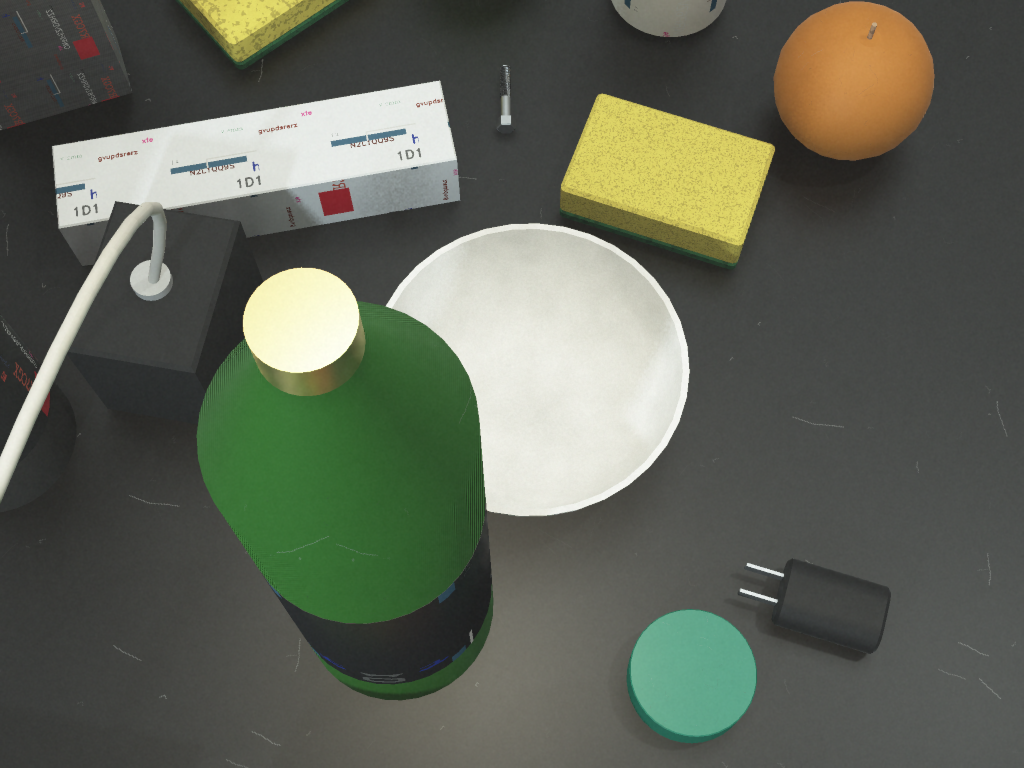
The depth at the spot at (224, 246) is sixty-three centimetres.
Along the camera's viewing axis, the bowl @ (555, 360) is sixty-nine centimetres out.
Comparing the bottle @ (355, 482) with the spot at (937, 513), the object at greater depth is the spot at (937, 513).
Looking at the spot at (529, 249) and the spot at (235, 405), the camera sits closer to the spot at (235, 405).
Weighing the spot at (19, 87) against the cylinder @ (691, 676) for camera distance, the nearer is the cylinder @ (691, 676).
In this image, the depth of the plug @ (827, 604) is roughly sixty-two centimetres.
